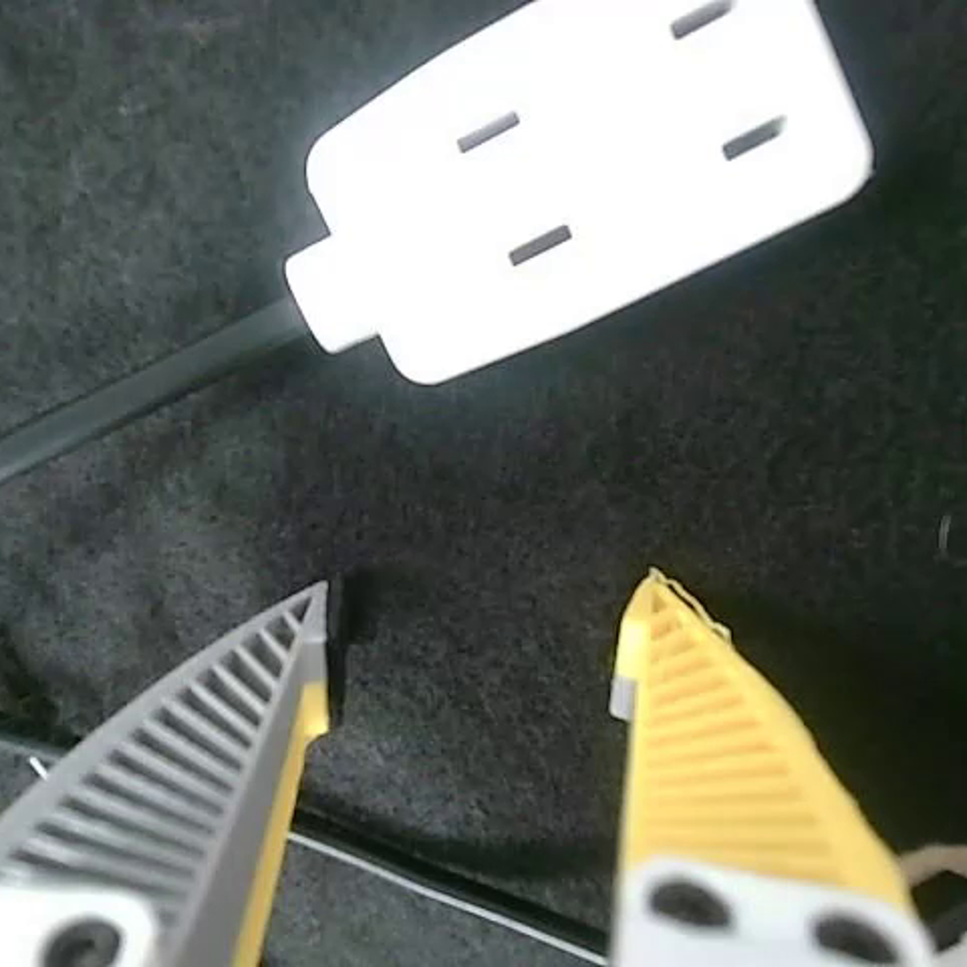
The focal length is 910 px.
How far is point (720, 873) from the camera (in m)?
0.075
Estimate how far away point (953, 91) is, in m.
0.100
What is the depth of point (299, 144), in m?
0.113
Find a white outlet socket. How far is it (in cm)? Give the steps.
Position in the image: (583, 174)
Edge pixels: (292, 289), (826, 37)
Apparent span = sqrt((826 - 292)**2 + (289 - 37)**2) = 590 px
Real span ~ 5.7 cm
Distance = focal length * real span / apparent span = 910 * 5.7 / 590 = 8.8 cm
